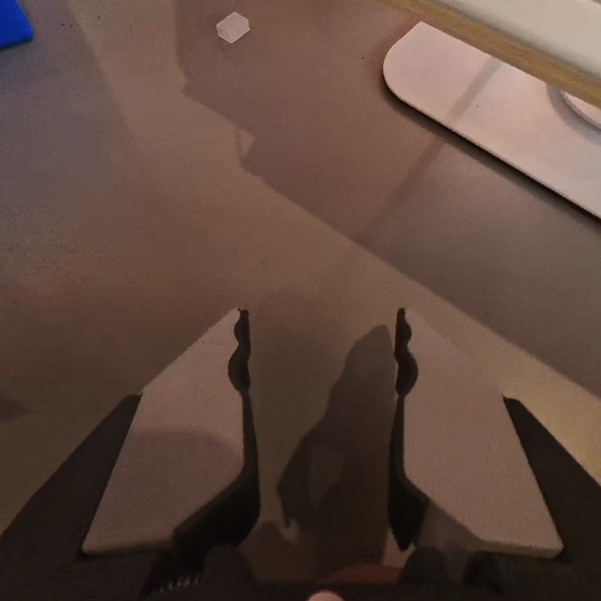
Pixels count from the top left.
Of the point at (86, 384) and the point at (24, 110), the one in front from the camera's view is the point at (86, 384).
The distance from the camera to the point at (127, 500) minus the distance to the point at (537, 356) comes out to -0.09 metres.
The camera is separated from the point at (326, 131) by 0.21 metres.
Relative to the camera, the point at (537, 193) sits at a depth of 0.19 metres.
